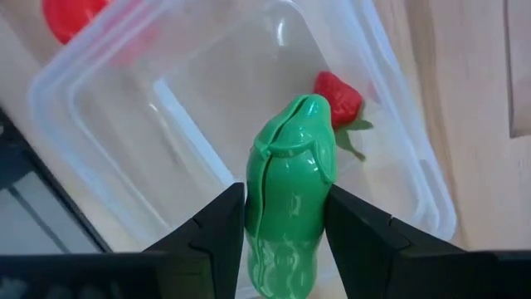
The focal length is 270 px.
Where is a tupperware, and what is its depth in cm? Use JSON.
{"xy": [158, 95], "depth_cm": 21.2}
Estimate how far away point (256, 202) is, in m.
0.094
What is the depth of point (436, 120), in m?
0.189
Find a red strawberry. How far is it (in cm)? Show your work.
Pixel: (343, 98)
Endpoints: (325, 71), (352, 121)
Span in the image = √((352 - 325)² + (121 - 71)²) = 57 px
Actual span ≈ 3.7 cm
Distance from the camera = focal length × actual span / span in the image = 270 × 3.7 / 57 = 17.5 cm
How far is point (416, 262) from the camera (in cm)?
5.5
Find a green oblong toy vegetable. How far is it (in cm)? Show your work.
Pixel: (292, 158)
Endpoints: (248, 194), (325, 197)
Span in the image = √((325 - 248)² + (197 - 194)²) = 77 px
Actual span ≈ 2.7 cm
Distance from the camera = focal length × actual span / span in the image = 270 × 2.7 / 77 = 9.5 cm
